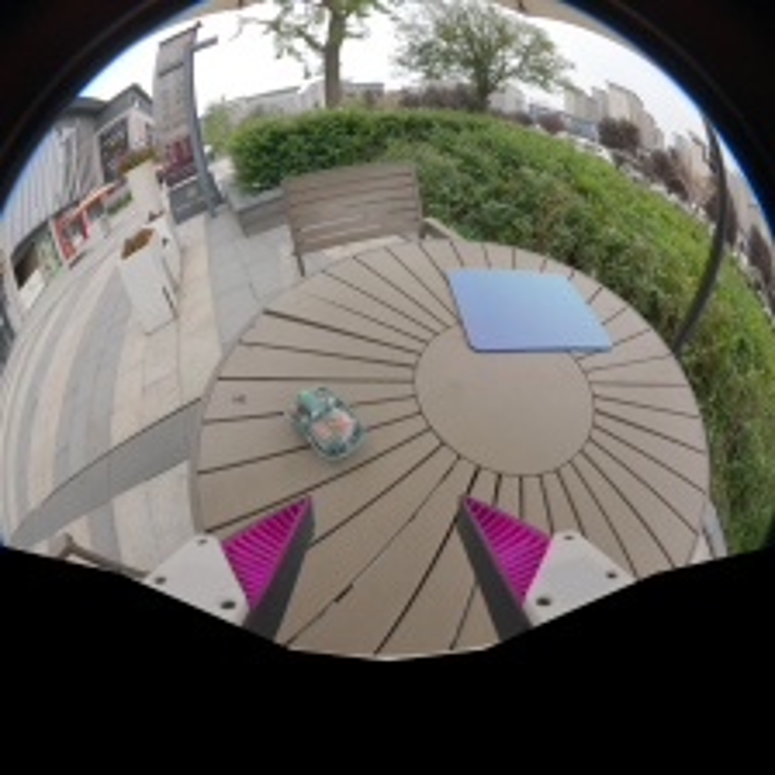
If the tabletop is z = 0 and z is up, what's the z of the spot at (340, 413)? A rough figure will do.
3 cm.
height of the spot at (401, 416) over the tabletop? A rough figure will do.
0 cm.
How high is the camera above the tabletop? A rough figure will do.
28 cm.
